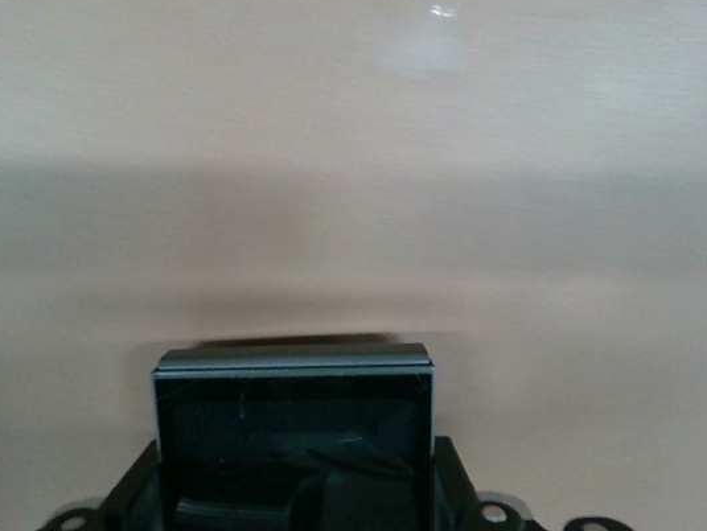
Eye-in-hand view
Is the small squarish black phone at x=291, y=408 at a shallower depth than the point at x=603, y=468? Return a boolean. true
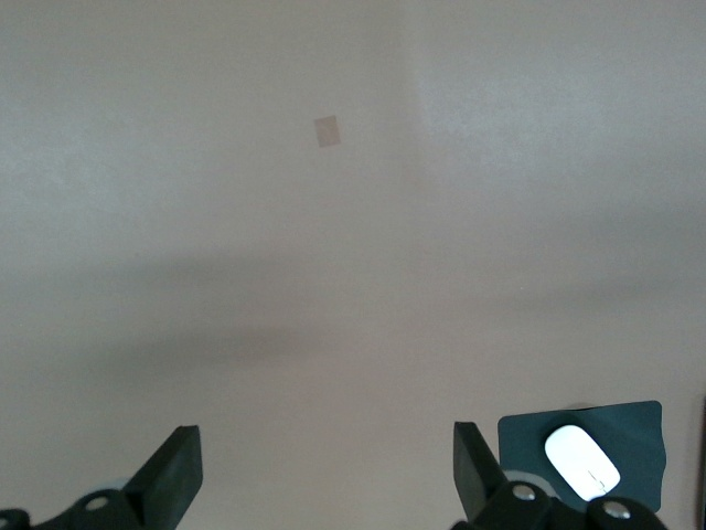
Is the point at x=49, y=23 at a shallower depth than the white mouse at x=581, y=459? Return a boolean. true
